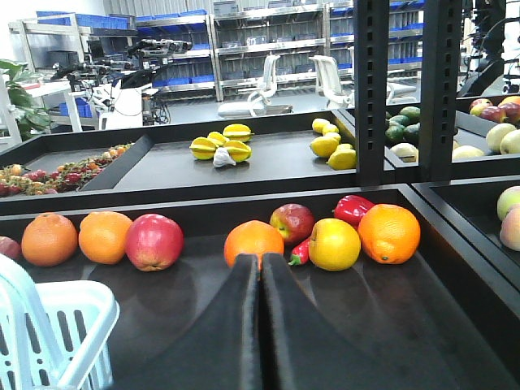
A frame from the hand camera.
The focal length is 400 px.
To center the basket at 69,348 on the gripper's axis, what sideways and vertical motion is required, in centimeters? Move 18.6 cm left and 22.9 cm down.
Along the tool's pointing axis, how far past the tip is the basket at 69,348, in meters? 0.214 m or so.
